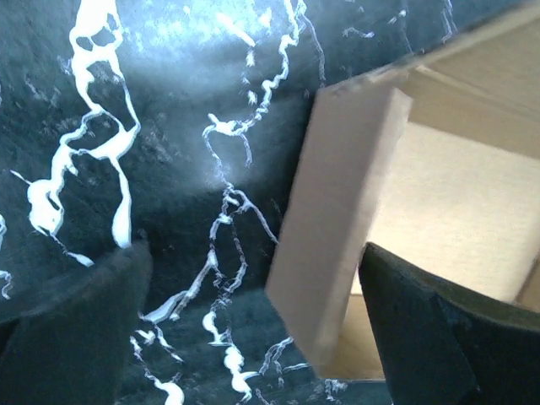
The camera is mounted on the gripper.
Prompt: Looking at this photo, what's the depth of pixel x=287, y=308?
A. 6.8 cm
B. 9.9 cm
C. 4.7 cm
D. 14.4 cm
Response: D

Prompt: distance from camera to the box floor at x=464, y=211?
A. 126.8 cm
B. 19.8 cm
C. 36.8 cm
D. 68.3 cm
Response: B

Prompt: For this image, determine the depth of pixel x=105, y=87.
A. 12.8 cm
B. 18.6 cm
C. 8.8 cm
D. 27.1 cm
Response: A

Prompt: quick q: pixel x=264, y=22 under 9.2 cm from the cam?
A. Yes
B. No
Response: B

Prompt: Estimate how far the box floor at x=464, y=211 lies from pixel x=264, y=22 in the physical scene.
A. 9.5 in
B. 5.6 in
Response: B

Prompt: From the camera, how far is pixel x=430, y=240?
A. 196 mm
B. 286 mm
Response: A

